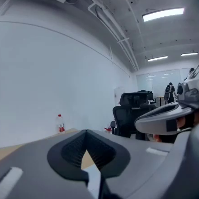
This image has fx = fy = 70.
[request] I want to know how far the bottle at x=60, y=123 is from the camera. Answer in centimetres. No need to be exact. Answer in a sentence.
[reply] The range from the camera to the bottle at x=60, y=123 is 66 cm.
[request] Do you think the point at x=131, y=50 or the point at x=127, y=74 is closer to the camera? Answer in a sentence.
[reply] Between the point at x=131, y=50 and the point at x=127, y=74, the one closer to the camera is the point at x=131, y=50.
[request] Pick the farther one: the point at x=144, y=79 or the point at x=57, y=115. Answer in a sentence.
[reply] Between the point at x=144, y=79 and the point at x=57, y=115, the one lying at greater depth is the point at x=144, y=79.
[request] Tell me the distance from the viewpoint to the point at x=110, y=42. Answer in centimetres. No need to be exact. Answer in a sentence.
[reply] The point at x=110, y=42 has a depth from the camera of 216 cm.
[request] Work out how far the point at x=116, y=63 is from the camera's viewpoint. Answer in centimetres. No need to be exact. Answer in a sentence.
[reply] Looking through the camera, the point at x=116, y=63 is about 233 cm away.
